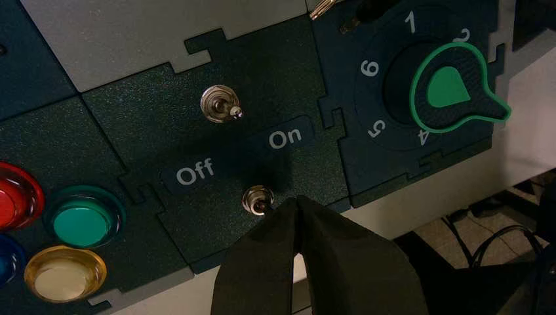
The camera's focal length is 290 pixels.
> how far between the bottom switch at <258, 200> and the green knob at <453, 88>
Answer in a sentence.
The Euclidean distance from the bottom switch at <258, 200> to the green knob at <453, 88> measures 107 mm.
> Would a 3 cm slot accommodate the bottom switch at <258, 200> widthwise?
yes
